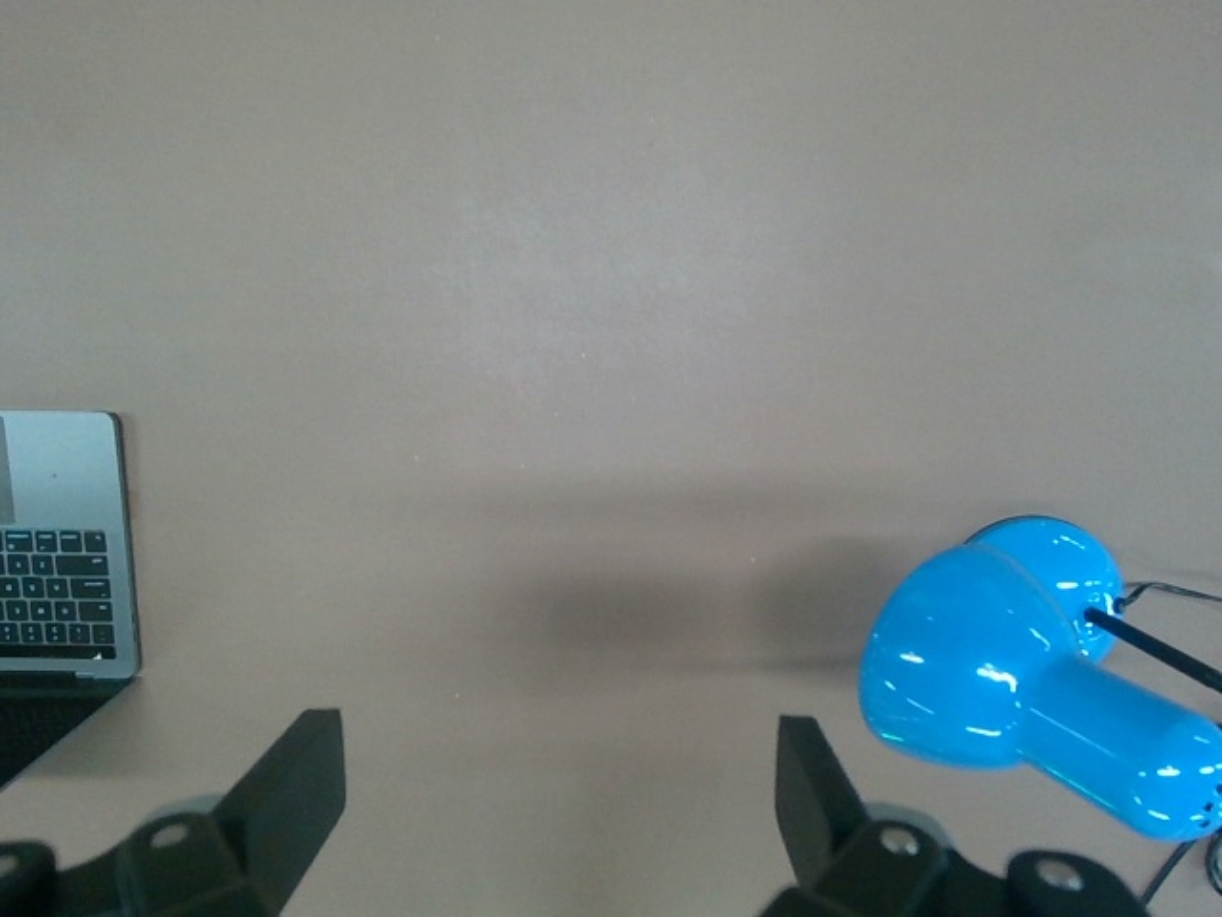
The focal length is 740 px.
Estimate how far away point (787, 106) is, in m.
0.527
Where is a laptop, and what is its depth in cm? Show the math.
Pixel: (69, 639)
Edge pixels: (69, 411), (69, 730)
Size in the image = 730 - 411 = 319 px
Actual size ≈ 23.3 cm
Distance = focal length × actual size / size in the image = 740 × 23.3 / 319 = 54.1 cm
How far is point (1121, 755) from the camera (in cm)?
28.7
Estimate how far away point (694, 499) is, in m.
0.564
